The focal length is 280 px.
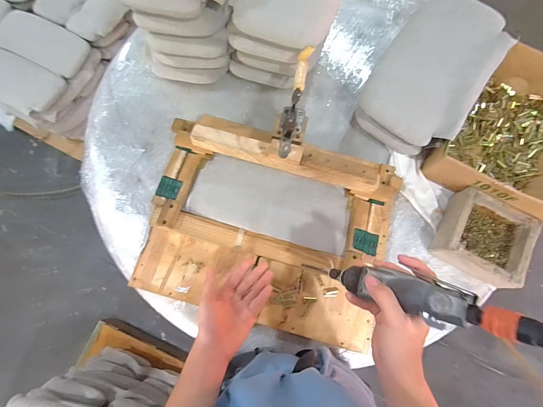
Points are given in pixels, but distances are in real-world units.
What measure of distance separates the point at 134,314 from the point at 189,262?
3.467 ft

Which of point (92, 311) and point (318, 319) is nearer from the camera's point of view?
point (318, 319)

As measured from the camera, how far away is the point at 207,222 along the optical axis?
620 millimetres

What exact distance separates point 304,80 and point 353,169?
0.676 feet

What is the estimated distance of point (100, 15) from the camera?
53.28 inches

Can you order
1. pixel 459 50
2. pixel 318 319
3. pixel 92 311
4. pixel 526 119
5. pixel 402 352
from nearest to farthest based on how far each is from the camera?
pixel 402 352 → pixel 318 319 → pixel 459 50 → pixel 526 119 → pixel 92 311

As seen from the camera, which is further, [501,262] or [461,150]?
[461,150]

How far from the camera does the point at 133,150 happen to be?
0.72m

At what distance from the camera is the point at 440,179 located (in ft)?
2.24

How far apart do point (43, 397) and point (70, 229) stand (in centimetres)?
84.3

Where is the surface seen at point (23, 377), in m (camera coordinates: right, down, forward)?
(-1.122, 0.789, 1.278)

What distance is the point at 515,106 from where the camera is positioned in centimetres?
78.6

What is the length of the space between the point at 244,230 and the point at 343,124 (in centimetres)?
39.4

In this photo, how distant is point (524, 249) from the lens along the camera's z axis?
619 mm

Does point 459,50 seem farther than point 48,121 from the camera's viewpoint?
No

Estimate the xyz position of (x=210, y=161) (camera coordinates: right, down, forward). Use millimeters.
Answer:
(-142, -99, 660)

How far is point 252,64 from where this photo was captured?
2.330ft

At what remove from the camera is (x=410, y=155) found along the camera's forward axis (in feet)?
2.37

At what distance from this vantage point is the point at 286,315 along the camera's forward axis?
614 millimetres

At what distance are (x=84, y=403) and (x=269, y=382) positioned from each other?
0.77 meters

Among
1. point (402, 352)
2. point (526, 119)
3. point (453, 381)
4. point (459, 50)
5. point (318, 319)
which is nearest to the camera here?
point (402, 352)

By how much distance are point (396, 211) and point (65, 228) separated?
1.55 metres

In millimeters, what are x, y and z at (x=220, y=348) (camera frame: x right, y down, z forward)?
(-78, 221, 430)
